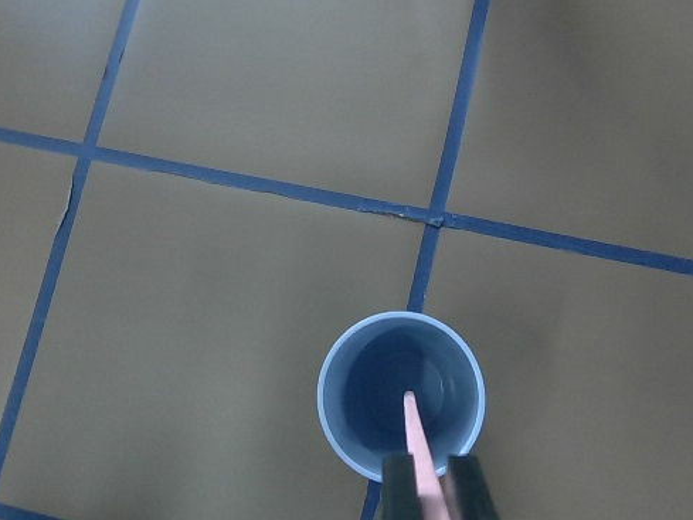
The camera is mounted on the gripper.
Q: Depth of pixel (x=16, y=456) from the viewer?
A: 17.0 in
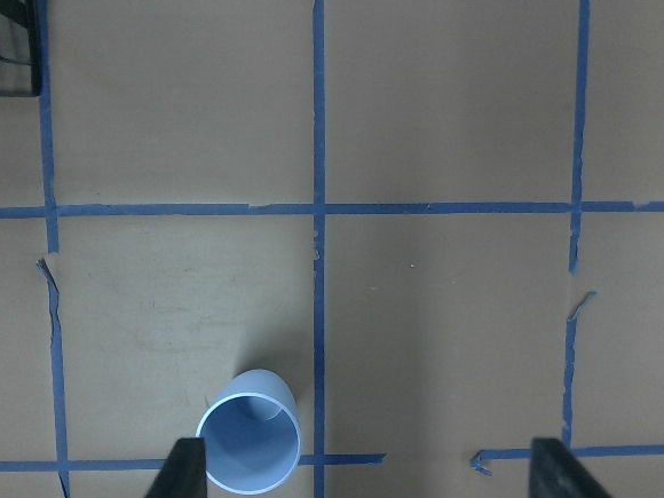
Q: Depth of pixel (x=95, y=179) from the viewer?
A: 18.6 in
